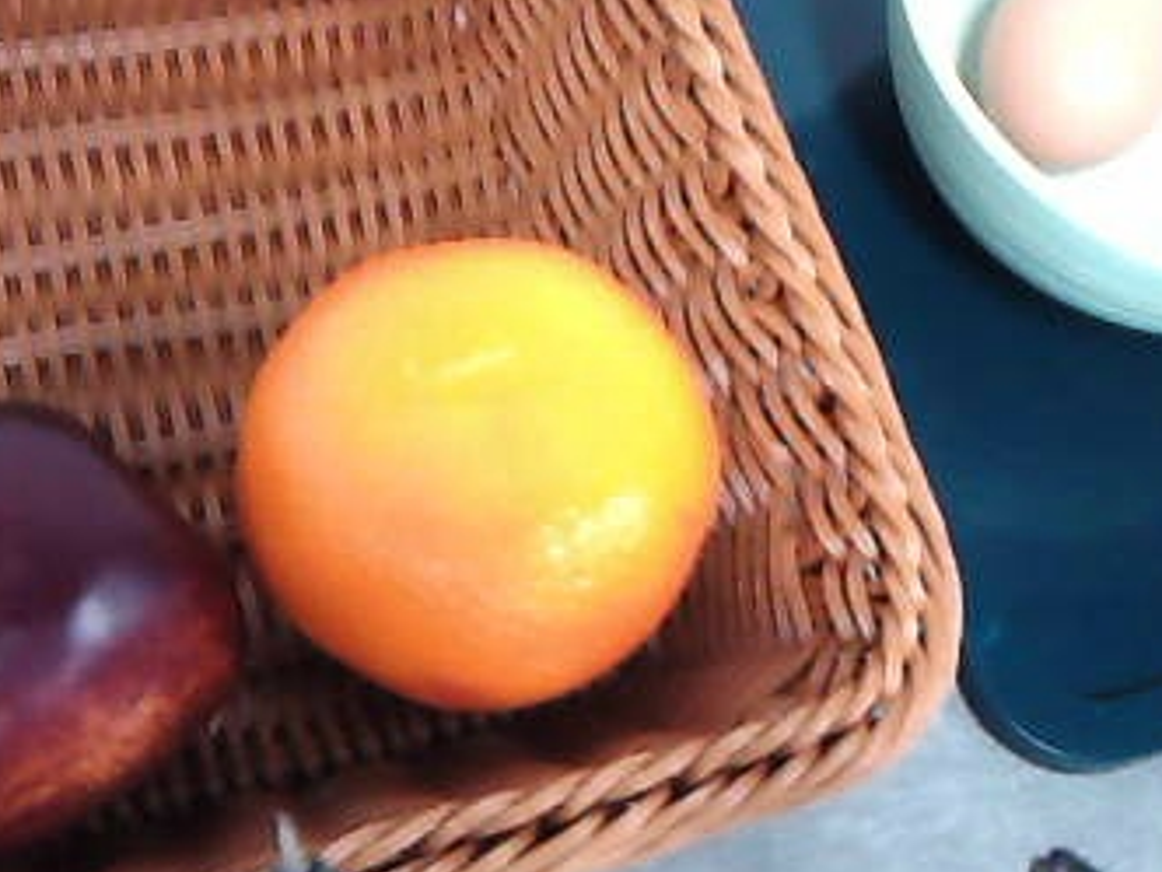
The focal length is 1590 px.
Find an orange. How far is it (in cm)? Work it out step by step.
Position in the image: (481, 436)
Edge pixels: (268, 364), (688, 574)
Size in the image = sqrt((688 - 268)**2 + (574 - 364)**2) = 470 px
Real size ~ 7.3 cm
Distance from the camera = focal length * real size / size in the image = 1590 * 7.3 / 470 = 24.7 cm
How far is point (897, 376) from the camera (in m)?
0.338
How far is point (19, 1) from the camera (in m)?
0.317
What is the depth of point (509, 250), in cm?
25.5
